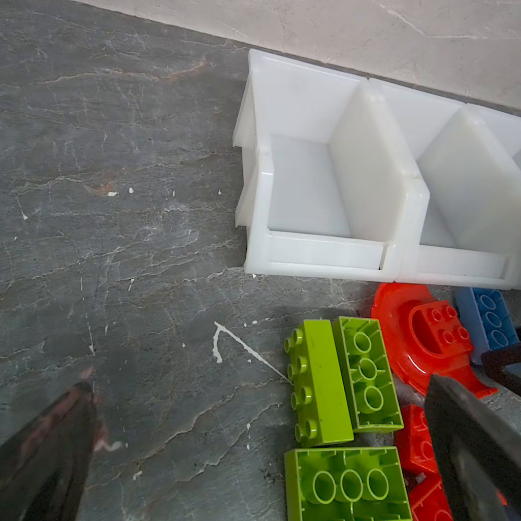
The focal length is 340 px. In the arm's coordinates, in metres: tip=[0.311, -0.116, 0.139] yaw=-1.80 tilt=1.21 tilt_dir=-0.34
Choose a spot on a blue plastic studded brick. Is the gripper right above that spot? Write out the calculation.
Blue plastic studded brick: pixel (485, 315)
Where the gripper would land: (201, 476)
Offset right in the image ~ 0.210 m
Offset up in the image ~ 0.097 m
Image right, in the arm's axes = (cos(yaw), sin(yaw)) = (cos(-1.80), sin(-1.80)) = (-0.227, -0.974)
Image up, in the arm's axes = (-sin(yaw), cos(yaw)) = (0.974, -0.227)
Move = offset right * image right + offset up * image up = 0.210 * (-0.227, -0.974) + 0.097 * (0.974, -0.227) = (0.047, -0.227) m
New position = tip + move = (0.311, -0.116) + (0.047, -0.227) = (0.358, -0.343) m
Distance to move = sqrt(0.047**2 + (-0.227)**2) = 0.232 m
Lined up (within 0.02 m)? 0.232 >= 0.02, so no
